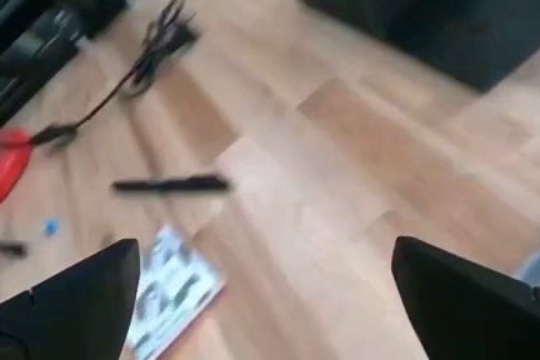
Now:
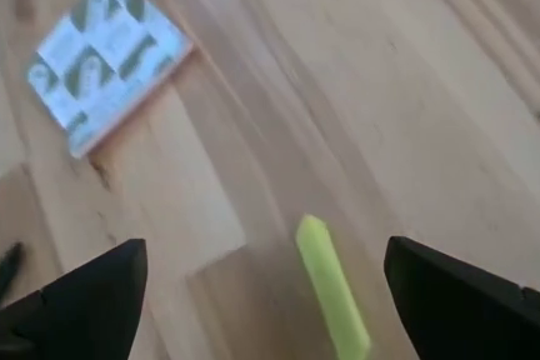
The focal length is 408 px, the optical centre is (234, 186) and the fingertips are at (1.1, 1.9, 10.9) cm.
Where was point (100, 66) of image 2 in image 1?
[160, 297]
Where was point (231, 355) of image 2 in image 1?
out of view
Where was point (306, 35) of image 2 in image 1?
[298, 275]
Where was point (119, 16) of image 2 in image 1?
[173, 261]
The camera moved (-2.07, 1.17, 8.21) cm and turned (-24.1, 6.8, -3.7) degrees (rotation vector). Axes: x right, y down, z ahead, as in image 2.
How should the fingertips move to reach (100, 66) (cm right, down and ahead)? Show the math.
In image 1: (160, 297)
Lens distortion: small
With the camera's turn undone = (160, 297) rotated by (24.1, -6.8, 3.7) degrees = (109, 116)
Shift in y = 116 - 66 = 50 px
Pixels from centre = 116 - 186 = -70 px
Depth = (focal length * move down - pixels from centre * move ahead) / shift = (408 * 1.17 - (-70) * 8.21) / 50 = (477.36 - (-574.7)) / 50 = 1052.06 / 50 = 21.0 cm
Right of the camera = (x - centre x) * depth / focal length = (100 - 234) * 21.0 / 408 = -6.9 cm
Down from the camera = (y - centre y) * depth / focal length = (66 - 186) * 21.0 / 408 = -6.2 cm
From the fingertips = (right, down, depth) - fingertips = (-6.9, -6.2, 21.0) - (1.1, 1.9, 10.9) = (-8.0, -8.1, 10.1) cm
If I closed now, would that point be between the fingertips? no
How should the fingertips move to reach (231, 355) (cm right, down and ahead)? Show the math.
In image 1: out of view, so can't triangulate
Estimated depth ≈ 15.2 cm
Right of the camera = (x - centre x) * depth / focal length = (231 - 234) * 15.2 / 408 = -0.1 cm
Down from the camera = (y - centre y) * depth / focal length = (355 - 186) * 15.2 / 408 = 6.3 cm
From the fingertips = (right, down, depth) - fingertips = (-0.1, 6.3, 15.2) - (1.1, 1.9, 10.9) = (-1.2, 4.4, 4.3) cm
If I closed now, would that point be between the fingertips? no
